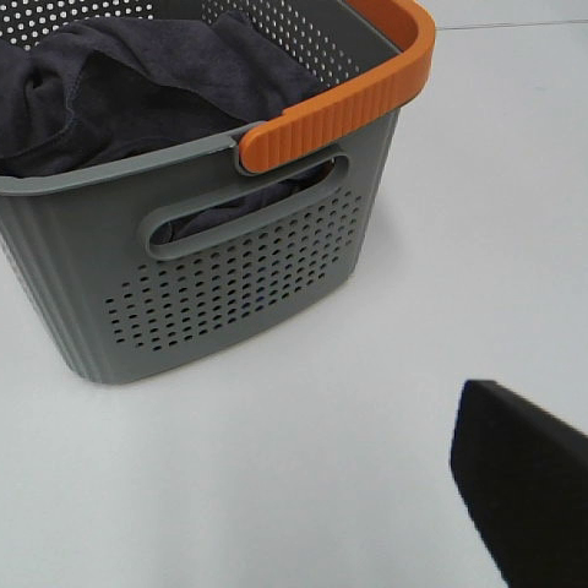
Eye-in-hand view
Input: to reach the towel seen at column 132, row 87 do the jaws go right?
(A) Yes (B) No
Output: (B) No
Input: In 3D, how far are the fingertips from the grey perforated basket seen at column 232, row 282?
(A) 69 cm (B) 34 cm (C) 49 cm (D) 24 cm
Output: (D) 24 cm
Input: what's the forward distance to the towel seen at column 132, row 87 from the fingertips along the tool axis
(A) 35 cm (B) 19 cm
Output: (A) 35 cm
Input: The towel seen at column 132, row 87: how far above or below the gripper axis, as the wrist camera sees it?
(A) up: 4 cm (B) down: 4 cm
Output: (A) up: 4 cm
